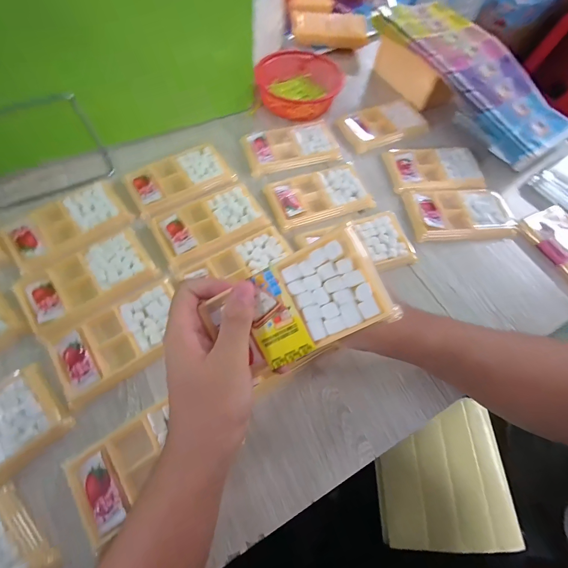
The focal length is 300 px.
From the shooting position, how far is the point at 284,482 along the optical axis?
26.6cm

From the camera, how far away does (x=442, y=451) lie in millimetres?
383

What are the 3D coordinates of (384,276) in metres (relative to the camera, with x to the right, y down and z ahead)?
(0.121, -0.009, 0.355)

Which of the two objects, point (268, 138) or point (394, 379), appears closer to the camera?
point (394, 379)

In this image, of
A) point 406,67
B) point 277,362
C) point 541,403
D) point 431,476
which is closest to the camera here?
point 277,362

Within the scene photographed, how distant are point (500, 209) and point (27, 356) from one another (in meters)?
0.58

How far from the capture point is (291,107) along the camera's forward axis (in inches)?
18.50

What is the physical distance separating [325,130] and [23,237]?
1.380 feet

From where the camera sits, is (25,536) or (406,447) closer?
(25,536)

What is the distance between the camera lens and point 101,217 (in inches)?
14.44

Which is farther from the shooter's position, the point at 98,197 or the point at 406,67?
the point at 406,67

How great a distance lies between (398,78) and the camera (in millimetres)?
512

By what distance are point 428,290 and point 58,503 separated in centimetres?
41.5

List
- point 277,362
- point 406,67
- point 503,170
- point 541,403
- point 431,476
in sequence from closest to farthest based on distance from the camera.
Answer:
point 277,362
point 541,403
point 431,476
point 503,170
point 406,67

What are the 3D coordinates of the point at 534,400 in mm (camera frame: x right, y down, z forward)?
(218, 101, 258)

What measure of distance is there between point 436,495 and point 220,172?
504mm

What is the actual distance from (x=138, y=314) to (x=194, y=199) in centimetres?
16.5

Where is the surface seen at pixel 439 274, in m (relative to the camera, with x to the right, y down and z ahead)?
(0.190, -0.012, 0.362)

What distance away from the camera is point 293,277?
21.2 centimetres

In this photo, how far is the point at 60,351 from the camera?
0.29m

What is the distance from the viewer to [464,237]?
0.39 metres

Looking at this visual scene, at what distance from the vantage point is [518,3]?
138.8 cm

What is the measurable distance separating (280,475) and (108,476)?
0.15 meters
